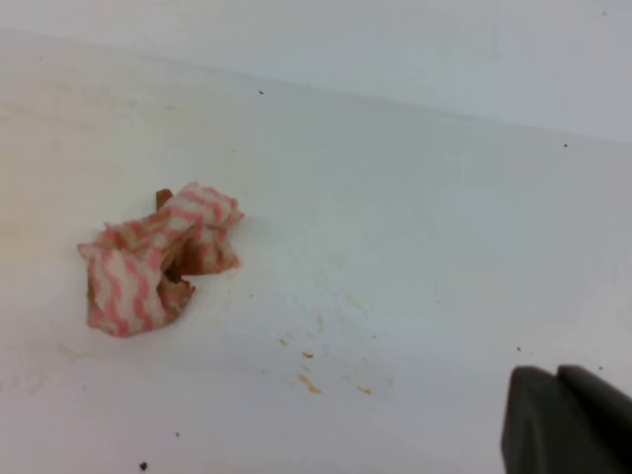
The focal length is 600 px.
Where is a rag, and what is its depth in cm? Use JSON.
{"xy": [159, 259], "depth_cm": 31.6}
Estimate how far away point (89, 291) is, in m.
0.317
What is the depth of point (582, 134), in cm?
60.0
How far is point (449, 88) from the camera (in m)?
0.583
